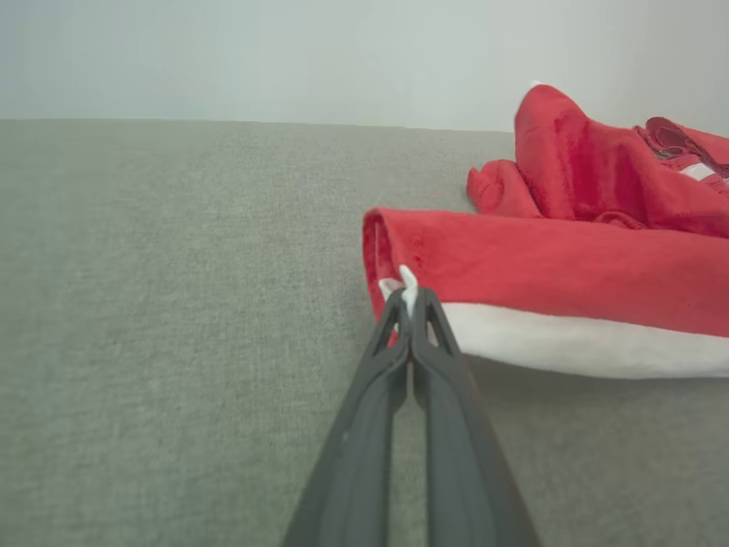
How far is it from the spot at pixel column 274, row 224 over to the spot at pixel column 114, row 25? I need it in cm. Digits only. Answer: 40.1
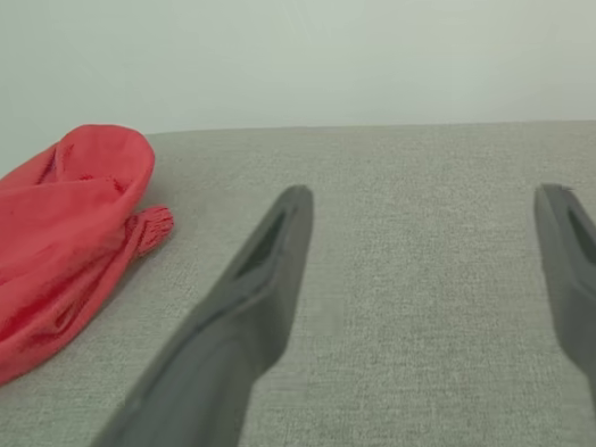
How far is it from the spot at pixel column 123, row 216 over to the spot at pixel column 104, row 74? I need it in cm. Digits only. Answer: 42.6
